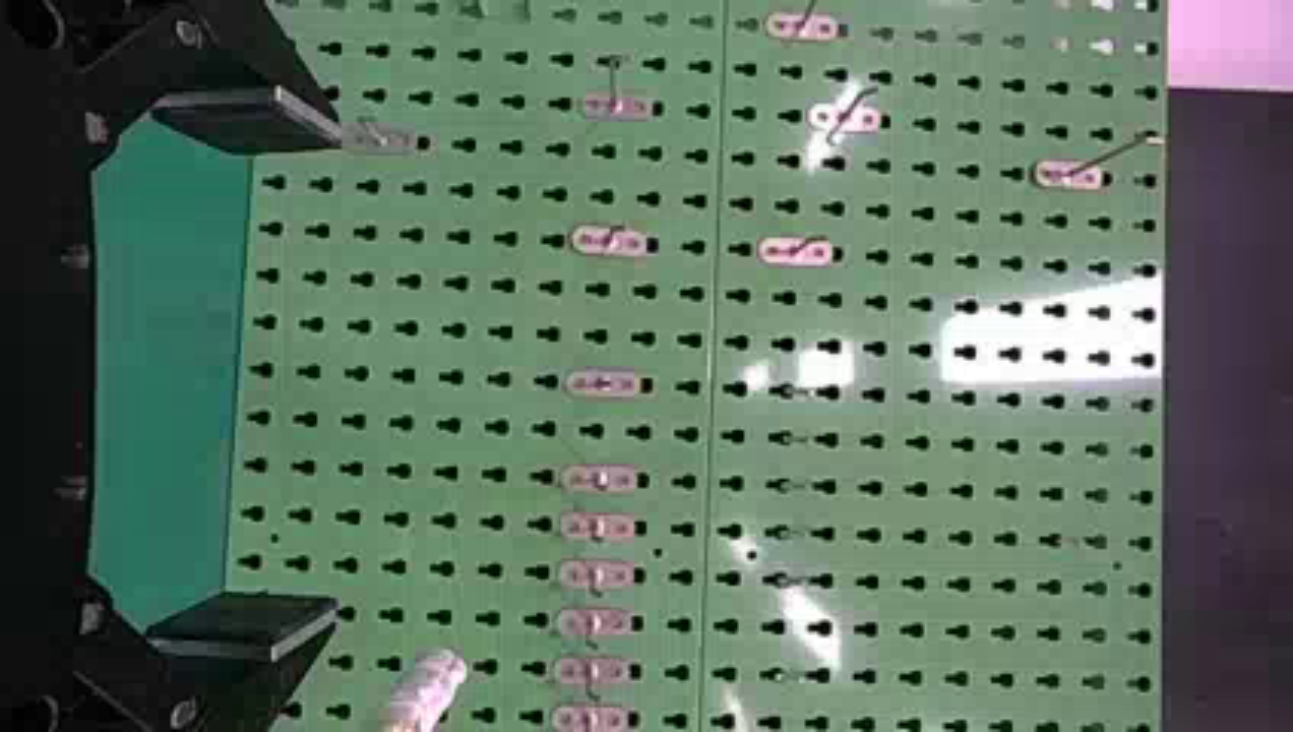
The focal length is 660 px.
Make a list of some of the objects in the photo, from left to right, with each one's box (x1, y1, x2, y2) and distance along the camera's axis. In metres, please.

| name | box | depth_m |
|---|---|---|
| green pegboard | [229, 0, 1165, 732] | 0.699 |
| metal pegboard hook | [342, 116, 430, 156] | 0.696 |

